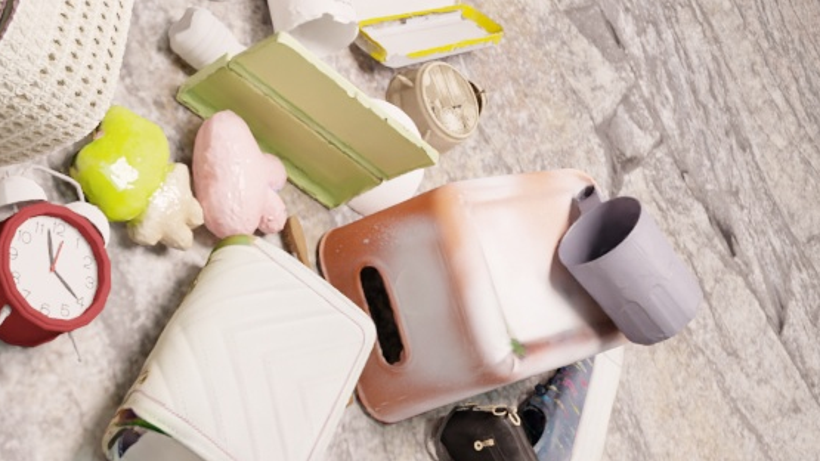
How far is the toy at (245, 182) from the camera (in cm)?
110.9
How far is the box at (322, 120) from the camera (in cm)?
112.5
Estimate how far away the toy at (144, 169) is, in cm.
103.2
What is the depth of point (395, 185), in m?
1.222
